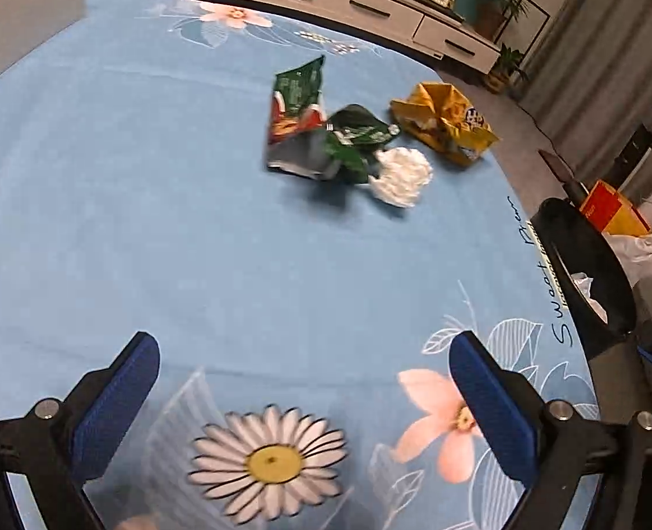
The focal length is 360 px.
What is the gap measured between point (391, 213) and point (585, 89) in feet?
8.19

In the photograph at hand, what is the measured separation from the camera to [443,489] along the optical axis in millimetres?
165

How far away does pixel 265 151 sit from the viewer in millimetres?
261

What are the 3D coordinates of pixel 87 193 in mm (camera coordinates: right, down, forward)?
(-148, -42, 183)

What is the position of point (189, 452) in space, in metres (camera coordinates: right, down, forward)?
(-0.059, 0.085, 0.136)

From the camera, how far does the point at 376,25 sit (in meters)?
1.58

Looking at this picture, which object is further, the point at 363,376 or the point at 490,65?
the point at 490,65

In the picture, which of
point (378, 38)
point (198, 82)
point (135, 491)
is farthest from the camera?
point (378, 38)

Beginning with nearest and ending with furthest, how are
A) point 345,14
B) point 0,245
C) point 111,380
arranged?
point 111,380
point 0,245
point 345,14

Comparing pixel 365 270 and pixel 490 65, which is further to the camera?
pixel 490 65

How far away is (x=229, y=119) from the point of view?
0.880 feet

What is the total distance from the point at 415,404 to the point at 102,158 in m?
0.26

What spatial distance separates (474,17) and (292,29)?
83.89 inches

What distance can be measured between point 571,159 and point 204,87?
97.16 inches

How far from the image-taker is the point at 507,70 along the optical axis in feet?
6.73

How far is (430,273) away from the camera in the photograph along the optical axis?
0.826ft

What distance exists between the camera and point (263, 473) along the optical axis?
143 mm

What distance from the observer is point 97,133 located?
210 millimetres

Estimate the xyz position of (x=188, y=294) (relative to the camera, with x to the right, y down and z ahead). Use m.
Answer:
(-0.072, 0.016, 0.178)

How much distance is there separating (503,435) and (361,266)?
16.5 cm

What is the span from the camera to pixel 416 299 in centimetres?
23.3

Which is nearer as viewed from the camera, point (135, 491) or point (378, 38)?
point (135, 491)

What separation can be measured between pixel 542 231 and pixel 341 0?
5.553ft
